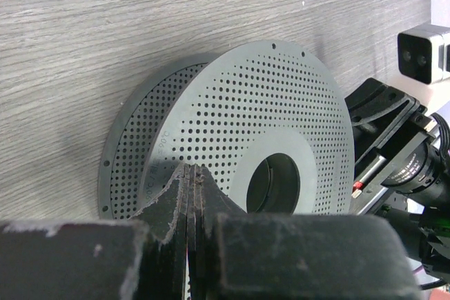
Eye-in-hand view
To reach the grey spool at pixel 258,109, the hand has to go right.
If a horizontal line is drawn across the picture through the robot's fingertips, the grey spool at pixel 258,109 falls above it.
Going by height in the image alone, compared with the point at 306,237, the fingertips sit higher.
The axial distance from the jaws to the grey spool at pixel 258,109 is 4.1 centimetres.
